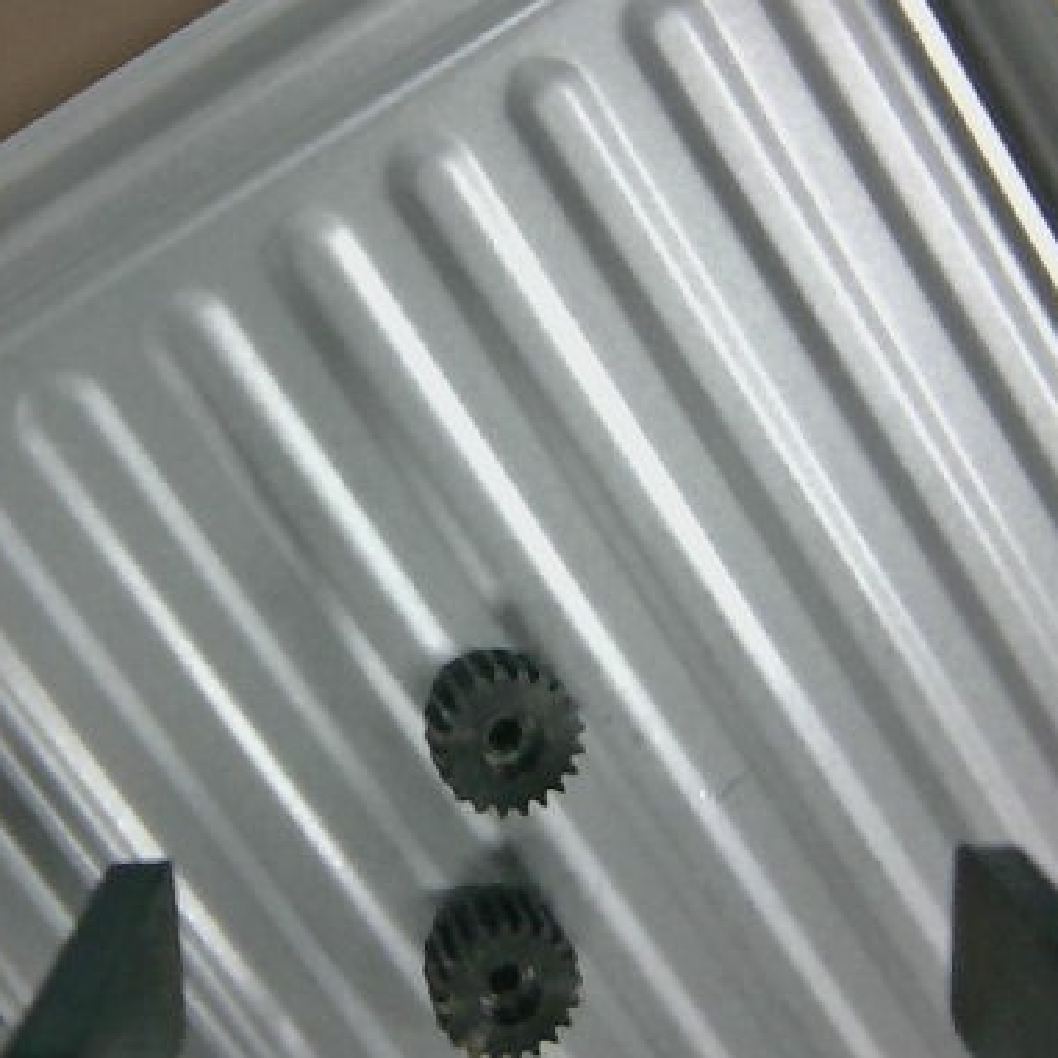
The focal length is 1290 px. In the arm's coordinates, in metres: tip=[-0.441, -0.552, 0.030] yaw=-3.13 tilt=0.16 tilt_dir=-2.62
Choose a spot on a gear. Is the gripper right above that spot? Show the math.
Gear: pixel (501, 723)
Where the gripper would land: (528, 830)
Offset right in the picture ≈ -0.003 m
Offset up in the picture ≈ 0.014 m
Picture right, in the arm's axes = (cos(yaw), sin(yaw)) = (cos(-3.13), sin(-3.13)) = (-1.000, -0.012)
Picture up, in the arm's axes = (-sin(yaw), cos(yaw)) = (0.012, -1.000)
Move = offset right × picture right + offset up × picture up = -0.003 × (-1.000, -0.012) + 0.014 × (0.012, -1.000) = (0.003, -0.014) m
Target = tip + move = (-0.441, -0.552) + (0.003, -0.014) = (-0.438, -0.566) m
Length of the move = √(0.003² + (-0.014)²) = 0.014 m
Lined up (within 0.02 m)? 0.014 < 0.02, so yes
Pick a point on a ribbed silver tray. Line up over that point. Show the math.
Ribbed silver tray: pixel (570, 279)
Where the gripper would land: (528, 830)
Offset right in the picture ≈ 0.009 m
Offset up in the picture ≈ 0.076 m
Picture right, in the arm's axes = (cos(yaw), sin(yaw)) = (cos(-3.13), sin(-3.13)) = (-1.000, -0.012)
Picture up, in the arm's axes = (-sin(yaw), cos(yaw)) = (0.012, -1.000)
Move = offset right × picture right + offset up × picture up = 0.009 × (-1.000, -0.012) + 0.076 × (0.012, -1.000) = (-0.008, -0.076) m
Target = tip + move = (-0.441, -0.552) + (-0.008, -0.076) = (-0.449, -0.628) m
Length of the move = √((-0.008)² + (-0.076)²) = 0.076 m
Lined up before moving (within 0.02 m)? 0.076 ≥ 0.02, so no
